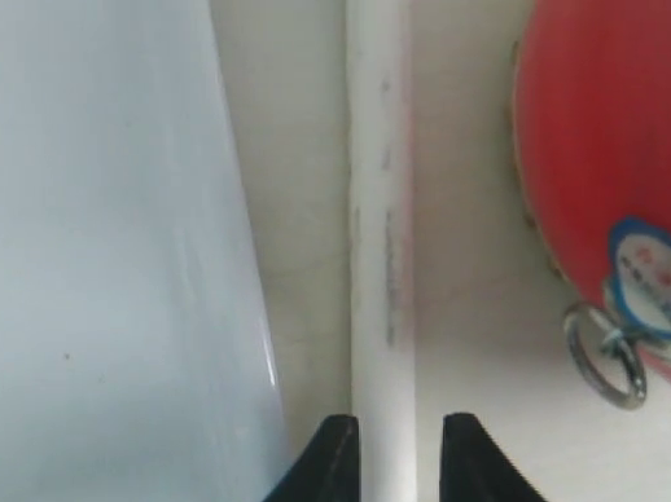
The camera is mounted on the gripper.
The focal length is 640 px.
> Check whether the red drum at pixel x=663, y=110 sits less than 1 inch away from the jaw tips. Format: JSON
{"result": false}
